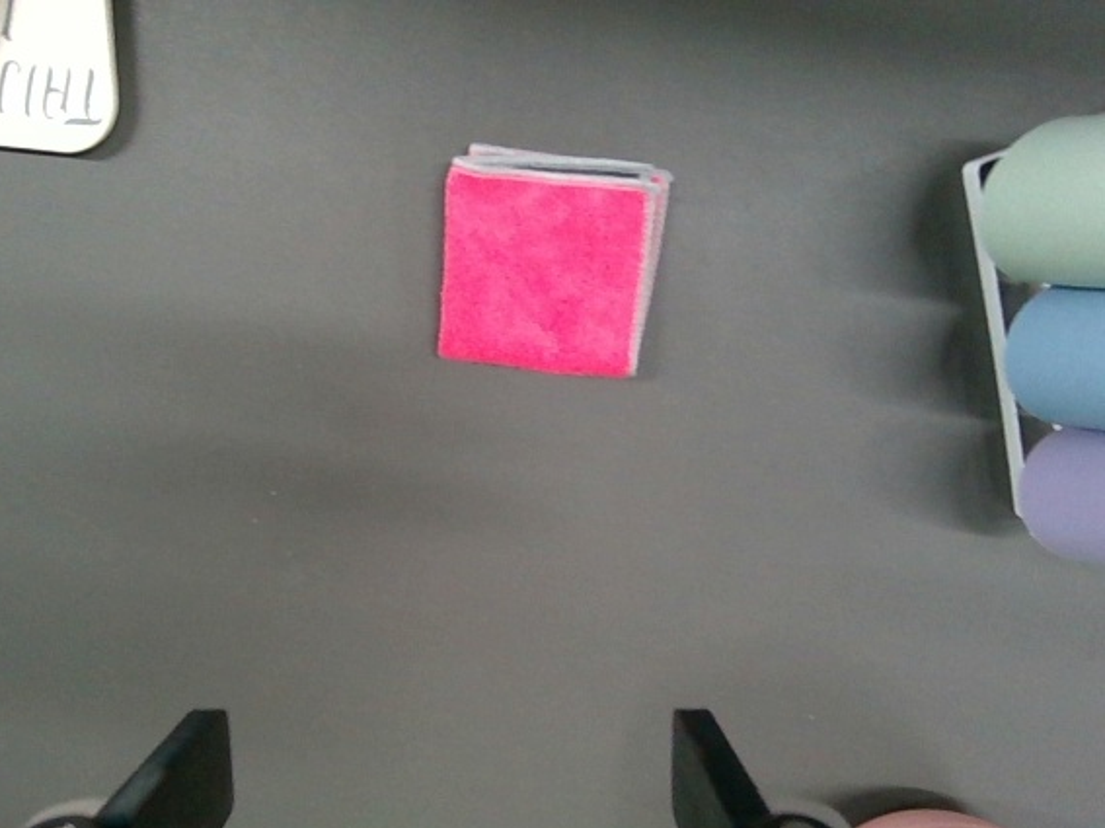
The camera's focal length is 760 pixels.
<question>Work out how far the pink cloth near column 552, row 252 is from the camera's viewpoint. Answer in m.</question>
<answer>0.434 m</answer>
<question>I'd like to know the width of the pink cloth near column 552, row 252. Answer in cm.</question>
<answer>11.9 cm</answer>
